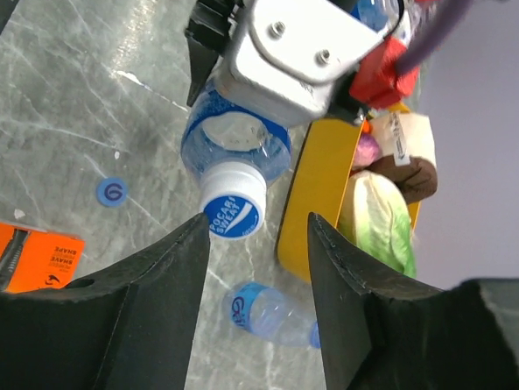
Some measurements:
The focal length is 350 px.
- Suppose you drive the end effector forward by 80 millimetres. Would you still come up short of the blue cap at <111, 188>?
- yes
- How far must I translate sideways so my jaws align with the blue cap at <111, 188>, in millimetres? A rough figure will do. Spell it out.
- left: one hundred sixty-eight millimetres
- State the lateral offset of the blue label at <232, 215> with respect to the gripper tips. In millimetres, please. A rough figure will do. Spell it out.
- left: ten millimetres
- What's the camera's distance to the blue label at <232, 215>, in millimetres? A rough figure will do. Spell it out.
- one hundred forty-five millimetres
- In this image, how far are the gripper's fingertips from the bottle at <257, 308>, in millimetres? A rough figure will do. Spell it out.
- three hundred twenty millimetres
